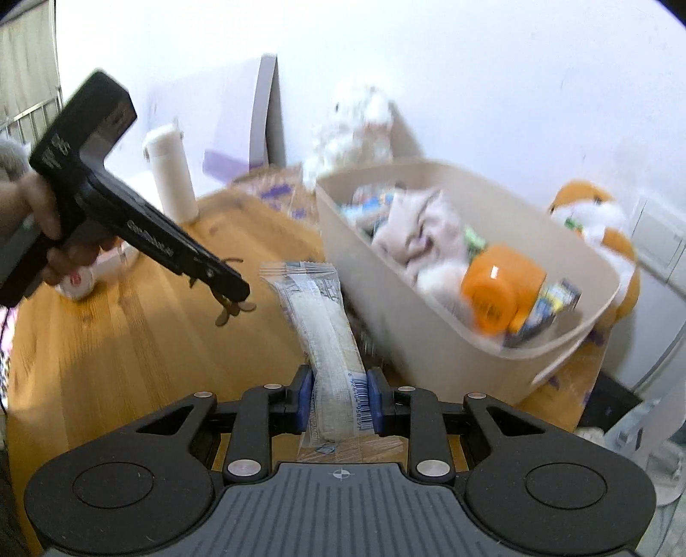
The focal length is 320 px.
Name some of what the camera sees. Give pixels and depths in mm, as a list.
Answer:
- container [451,338]: 178 mm
- packet [321,325]: 149 mm
- white cylindrical flask [169,171]: 450 mm

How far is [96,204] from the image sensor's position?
131 mm

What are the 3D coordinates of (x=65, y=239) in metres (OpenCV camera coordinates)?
(-0.182, -0.041, 0.154)

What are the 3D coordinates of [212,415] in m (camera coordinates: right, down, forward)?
(-0.035, 0.033, 0.081)

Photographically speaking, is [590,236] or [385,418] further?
[590,236]

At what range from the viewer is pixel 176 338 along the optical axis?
327 mm

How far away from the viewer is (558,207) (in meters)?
0.294

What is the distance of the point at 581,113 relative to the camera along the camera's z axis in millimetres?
259

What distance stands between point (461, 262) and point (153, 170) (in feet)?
1.609

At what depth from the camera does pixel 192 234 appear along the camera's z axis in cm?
50.5

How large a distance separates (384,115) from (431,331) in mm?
364

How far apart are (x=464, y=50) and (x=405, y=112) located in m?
0.159

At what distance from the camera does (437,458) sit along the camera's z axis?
60 mm

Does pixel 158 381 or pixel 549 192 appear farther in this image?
pixel 549 192

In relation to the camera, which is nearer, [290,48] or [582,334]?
[582,334]

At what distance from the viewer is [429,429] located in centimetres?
7.2

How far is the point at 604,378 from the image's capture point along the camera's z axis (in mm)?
316

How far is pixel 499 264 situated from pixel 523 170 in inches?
11.00
